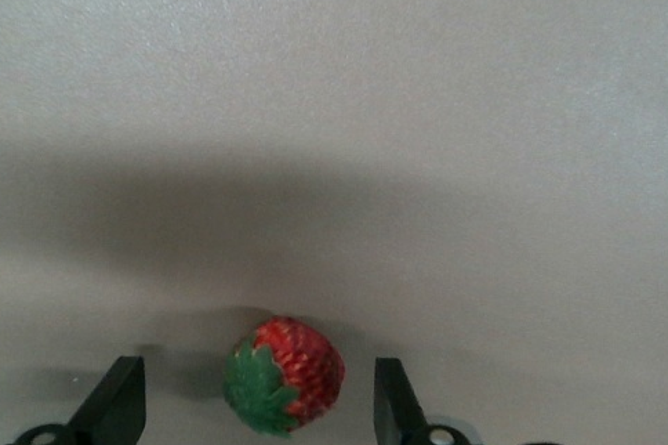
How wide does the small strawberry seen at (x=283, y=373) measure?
0.032 m

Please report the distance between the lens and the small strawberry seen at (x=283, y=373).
0.142 m

